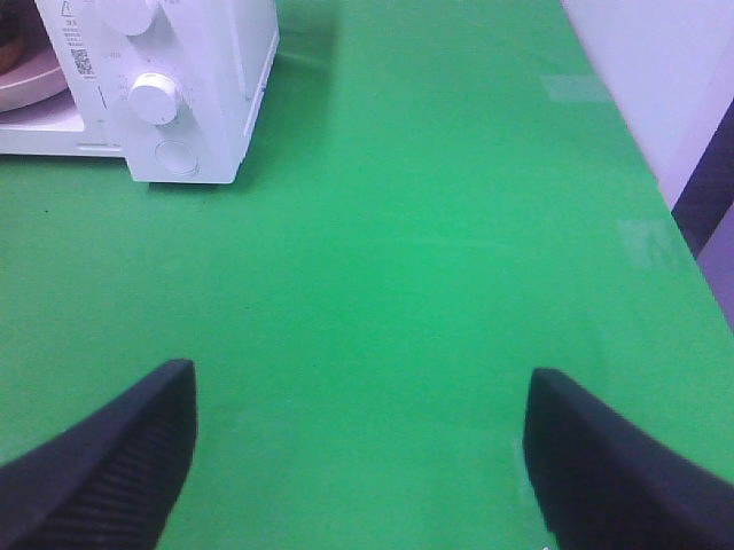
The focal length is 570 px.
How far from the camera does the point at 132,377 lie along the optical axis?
0.400m

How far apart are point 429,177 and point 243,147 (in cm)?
17.7

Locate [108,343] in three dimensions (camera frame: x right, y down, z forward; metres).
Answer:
(-0.188, 0.064, 0.419)

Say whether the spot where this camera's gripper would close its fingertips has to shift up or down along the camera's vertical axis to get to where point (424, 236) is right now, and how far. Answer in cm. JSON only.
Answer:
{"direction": "up", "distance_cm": 4.7}

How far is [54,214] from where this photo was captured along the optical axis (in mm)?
508

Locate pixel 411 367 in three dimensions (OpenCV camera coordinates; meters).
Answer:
(0.031, 0.080, 0.408)

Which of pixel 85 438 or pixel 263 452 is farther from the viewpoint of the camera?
pixel 263 452

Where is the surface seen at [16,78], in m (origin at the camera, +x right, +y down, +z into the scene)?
(-0.287, -0.144, 0.473)

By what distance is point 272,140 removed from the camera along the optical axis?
0.586 m

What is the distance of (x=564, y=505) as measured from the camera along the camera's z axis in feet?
0.341

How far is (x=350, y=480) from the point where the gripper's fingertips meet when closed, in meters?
0.258

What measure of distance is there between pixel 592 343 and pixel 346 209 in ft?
0.761

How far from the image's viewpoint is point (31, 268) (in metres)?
0.466

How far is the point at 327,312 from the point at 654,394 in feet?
0.775

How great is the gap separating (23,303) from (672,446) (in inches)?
18.53

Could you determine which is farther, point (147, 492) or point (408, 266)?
point (408, 266)

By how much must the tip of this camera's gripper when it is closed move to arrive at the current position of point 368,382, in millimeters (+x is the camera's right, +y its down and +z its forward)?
(0, 58, 279)

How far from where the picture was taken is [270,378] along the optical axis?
1.314 feet

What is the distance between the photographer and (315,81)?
2.170ft

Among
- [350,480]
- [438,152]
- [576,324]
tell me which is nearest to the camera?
[350,480]

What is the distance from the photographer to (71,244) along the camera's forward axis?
48.4 cm

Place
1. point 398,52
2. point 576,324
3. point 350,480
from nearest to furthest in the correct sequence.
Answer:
point 350,480
point 576,324
point 398,52

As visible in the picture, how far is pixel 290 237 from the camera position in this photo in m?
0.491

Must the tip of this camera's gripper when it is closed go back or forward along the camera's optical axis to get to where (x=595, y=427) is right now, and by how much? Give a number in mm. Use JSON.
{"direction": "back", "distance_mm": 26}

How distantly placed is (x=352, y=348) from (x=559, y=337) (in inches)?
6.03

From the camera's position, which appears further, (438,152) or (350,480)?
(438,152)

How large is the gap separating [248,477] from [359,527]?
2.94 inches
